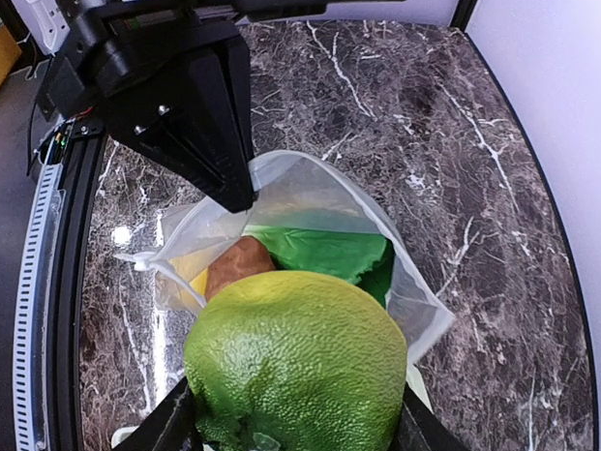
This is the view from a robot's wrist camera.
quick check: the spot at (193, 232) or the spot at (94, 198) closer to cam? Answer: The spot at (193, 232) is nearer.
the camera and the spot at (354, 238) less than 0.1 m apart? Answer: No
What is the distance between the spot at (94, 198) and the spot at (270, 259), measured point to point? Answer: Just about 0.328 m.
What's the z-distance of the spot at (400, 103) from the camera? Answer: 0.493 m.
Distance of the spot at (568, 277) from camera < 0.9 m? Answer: Yes
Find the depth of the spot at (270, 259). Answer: 0.254 m from the camera.
